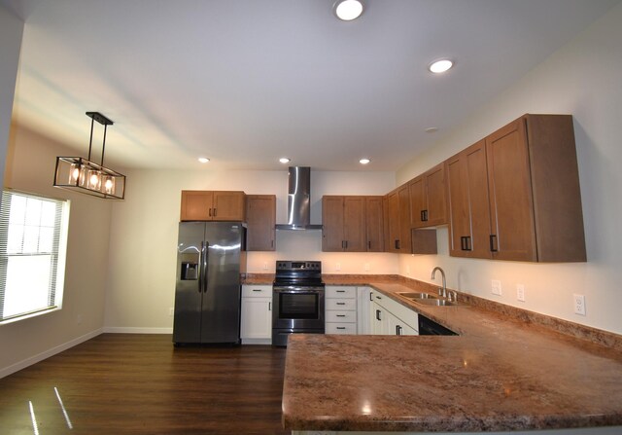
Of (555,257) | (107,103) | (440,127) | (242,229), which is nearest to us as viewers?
(555,257)

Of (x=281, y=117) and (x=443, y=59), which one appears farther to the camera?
(x=281, y=117)

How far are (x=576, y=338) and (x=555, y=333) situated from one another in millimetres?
126

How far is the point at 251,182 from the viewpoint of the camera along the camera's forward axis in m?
4.86

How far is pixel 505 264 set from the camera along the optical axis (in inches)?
93.5

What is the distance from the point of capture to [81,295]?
414 cm

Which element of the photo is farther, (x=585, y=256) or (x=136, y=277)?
(x=136, y=277)

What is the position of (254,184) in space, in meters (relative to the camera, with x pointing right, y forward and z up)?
(-0.98, 4.85, 0.57)

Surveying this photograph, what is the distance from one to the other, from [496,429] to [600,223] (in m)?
1.49

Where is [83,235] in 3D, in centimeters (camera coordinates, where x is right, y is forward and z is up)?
(-336, 414, -26)

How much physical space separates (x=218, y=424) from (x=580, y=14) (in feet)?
12.2

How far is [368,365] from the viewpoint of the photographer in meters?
1.26

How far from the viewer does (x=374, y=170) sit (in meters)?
4.89

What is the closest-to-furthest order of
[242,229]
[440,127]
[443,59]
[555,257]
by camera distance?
[555,257], [443,59], [440,127], [242,229]

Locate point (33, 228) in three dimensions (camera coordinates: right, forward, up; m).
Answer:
(-3.41, 3.46, -0.13)

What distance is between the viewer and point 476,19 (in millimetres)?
1613

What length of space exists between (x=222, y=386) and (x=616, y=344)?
313cm

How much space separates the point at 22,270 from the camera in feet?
11.0

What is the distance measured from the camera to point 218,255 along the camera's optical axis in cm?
417

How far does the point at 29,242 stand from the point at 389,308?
4.39m

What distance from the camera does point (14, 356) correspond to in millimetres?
3150

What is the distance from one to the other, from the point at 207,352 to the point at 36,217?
9.02ft

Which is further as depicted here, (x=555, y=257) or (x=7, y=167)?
(x=7, y=167)
